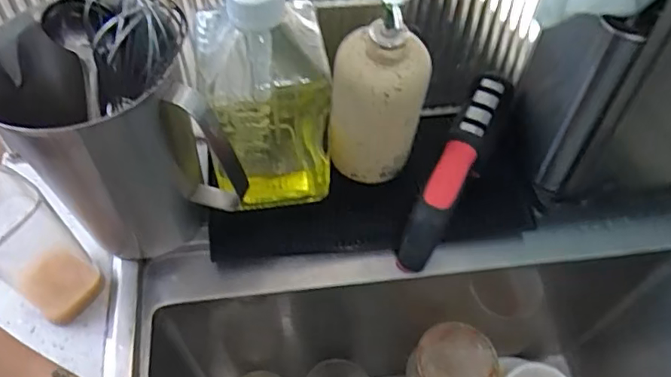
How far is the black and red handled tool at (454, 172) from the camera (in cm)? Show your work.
Edges: (501, 76), (405, 271)
True size parallel to the image plane ≈ 20.2 cm
Size in pixels = √((501 - 405)² + (271 - 76)²) = 217 px
Focal length ≈ 550 px
Depth = focal length × true size / size in pixels = 550 × 20.2 / 217 = 51.2 cm
